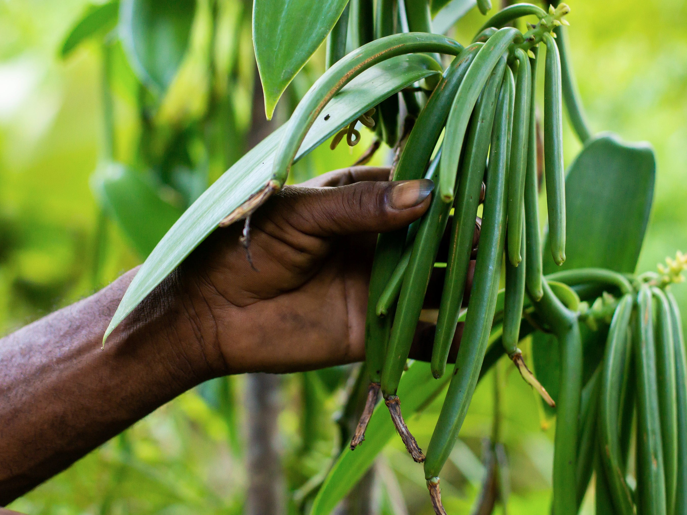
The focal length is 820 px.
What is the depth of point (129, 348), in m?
0.480
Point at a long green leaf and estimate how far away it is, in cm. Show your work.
Pixel: (263, 167)
Opposite edges: (106, 330), (422, 54)
Size in pixels = sqrt((422 - 106)^2 + (330 - 54)^2) = 420 px
True size ≈ 19.0 cm
Distance from the camera = focal length * true size / size in pixels = 820 * 19.0 / 420 = 37.1 cm
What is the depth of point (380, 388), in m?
0.413
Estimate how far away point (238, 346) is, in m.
0.500
